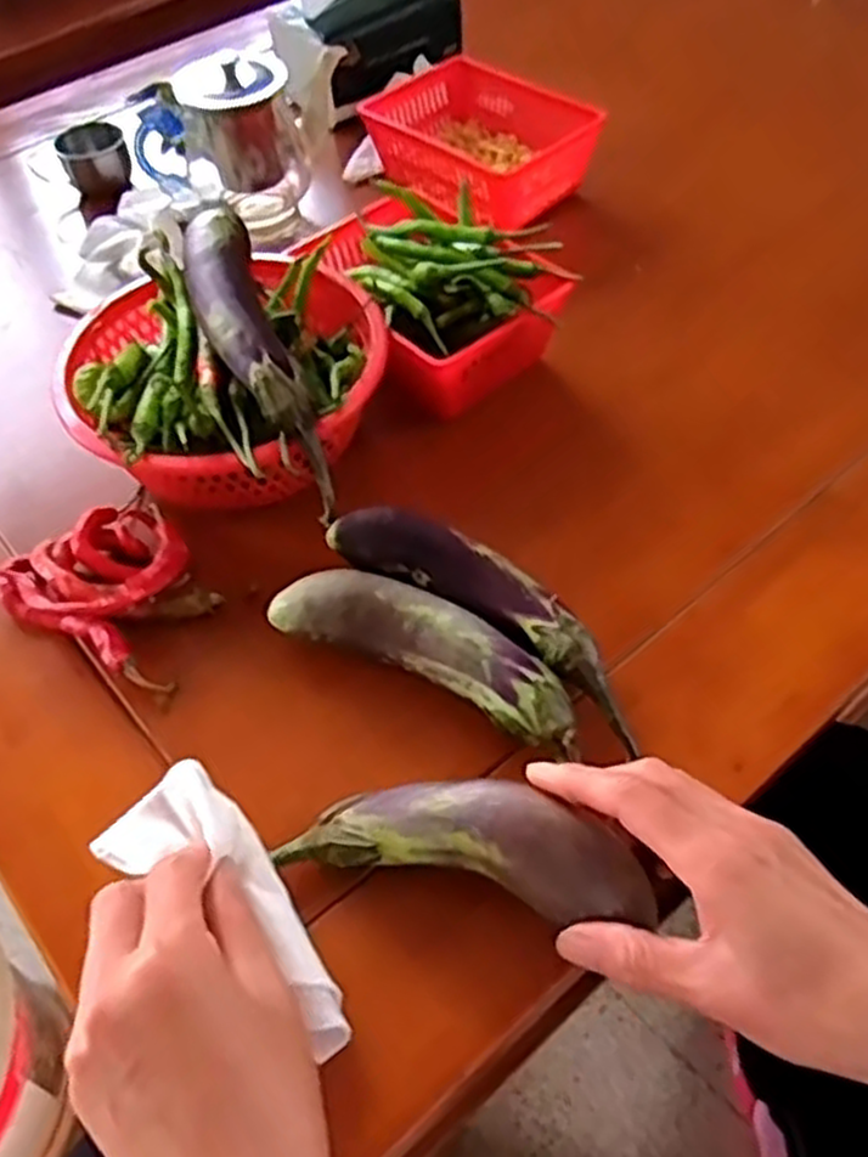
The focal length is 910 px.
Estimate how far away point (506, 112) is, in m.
0.670
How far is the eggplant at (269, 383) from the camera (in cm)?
46.7
